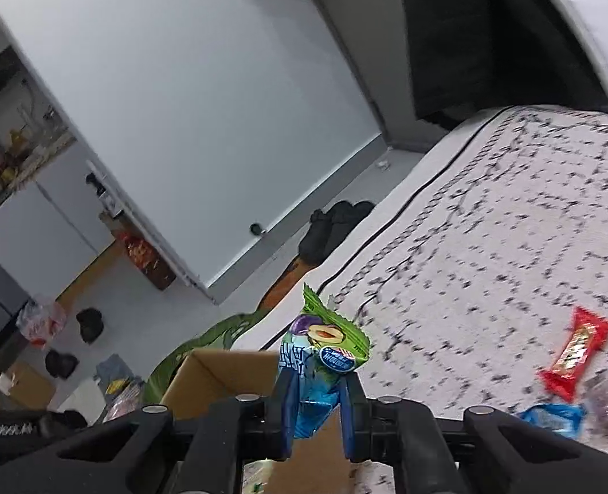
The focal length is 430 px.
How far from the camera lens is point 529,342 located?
0.965 ft

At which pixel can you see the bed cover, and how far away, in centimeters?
(538,197), 39.5 centimeters

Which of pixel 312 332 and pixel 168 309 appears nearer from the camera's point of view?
pixel 312 332

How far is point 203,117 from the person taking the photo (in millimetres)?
1287

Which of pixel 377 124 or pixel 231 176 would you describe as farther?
pixel 377 124

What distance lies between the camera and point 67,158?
82.36 inches

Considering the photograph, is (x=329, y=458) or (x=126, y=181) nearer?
(x=329, y=458)

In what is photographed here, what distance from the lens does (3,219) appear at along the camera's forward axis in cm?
196.4

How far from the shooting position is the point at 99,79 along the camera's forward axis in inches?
42.91

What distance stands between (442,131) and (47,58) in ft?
4.213

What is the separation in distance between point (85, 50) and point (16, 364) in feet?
4.591

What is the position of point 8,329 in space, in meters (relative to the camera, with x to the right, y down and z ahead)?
(-2.093, 0.537, 2.453)

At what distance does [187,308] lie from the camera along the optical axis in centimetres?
152.9

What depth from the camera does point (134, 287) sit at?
190.9 cm

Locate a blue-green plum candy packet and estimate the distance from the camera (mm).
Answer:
(321, 357), 133 mm

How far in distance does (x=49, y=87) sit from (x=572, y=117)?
1247 mm

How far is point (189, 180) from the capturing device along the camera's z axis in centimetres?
131.9

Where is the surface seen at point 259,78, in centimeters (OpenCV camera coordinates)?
(-15.1, -56.3, 134.8)

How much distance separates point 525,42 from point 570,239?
0.932 feet
